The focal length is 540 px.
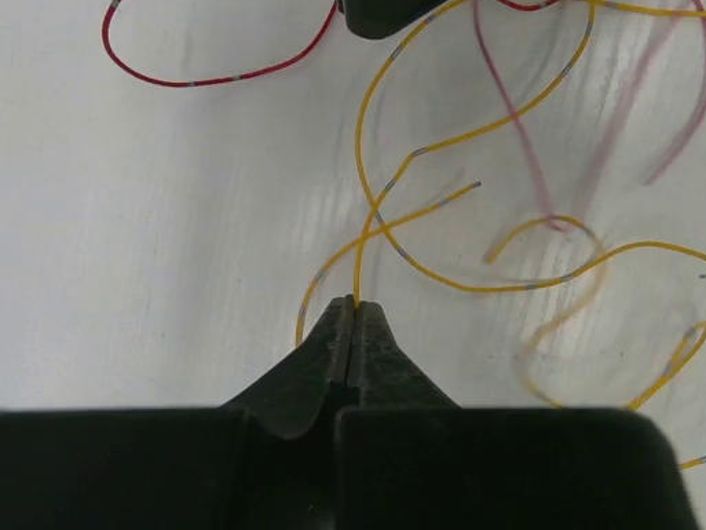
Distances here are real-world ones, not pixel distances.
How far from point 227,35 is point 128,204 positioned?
0.07 m

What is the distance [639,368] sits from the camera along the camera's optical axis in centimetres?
17.5

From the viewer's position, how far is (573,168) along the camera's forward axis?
0.17 meters

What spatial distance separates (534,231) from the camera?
17.2cm

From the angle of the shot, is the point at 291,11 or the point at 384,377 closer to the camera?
the point at 384,377

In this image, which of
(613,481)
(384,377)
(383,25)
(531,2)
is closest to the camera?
(613,481)

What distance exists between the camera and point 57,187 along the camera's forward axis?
18.7cm

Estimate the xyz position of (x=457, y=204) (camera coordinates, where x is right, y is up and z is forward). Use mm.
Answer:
(34, 20, 173)

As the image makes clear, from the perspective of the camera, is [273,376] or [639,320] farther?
[639,320]

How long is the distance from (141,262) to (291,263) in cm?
5.2

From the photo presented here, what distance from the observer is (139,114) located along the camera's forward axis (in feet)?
0.59

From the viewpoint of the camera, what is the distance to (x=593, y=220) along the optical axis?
6.66 inches

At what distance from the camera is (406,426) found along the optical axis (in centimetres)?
3.3

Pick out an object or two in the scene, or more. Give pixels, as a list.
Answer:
- yellow cable [359,251]

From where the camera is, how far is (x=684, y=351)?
6.78 inches

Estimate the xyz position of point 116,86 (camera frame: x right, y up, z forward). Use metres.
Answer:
(-0.078, 0.059, 0.179)

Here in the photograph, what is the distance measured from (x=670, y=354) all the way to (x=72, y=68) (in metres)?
0.22

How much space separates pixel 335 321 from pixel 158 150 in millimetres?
98
